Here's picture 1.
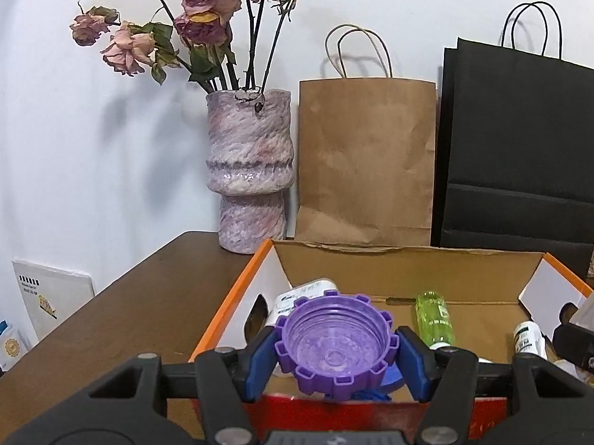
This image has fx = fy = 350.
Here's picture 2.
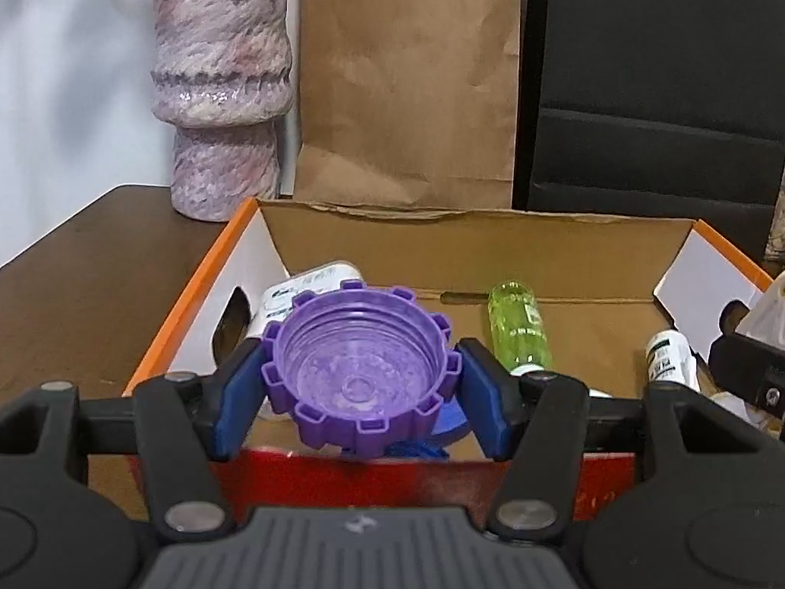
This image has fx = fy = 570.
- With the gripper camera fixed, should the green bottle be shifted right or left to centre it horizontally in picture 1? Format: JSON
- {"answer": "left"}
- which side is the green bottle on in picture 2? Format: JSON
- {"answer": "right"}
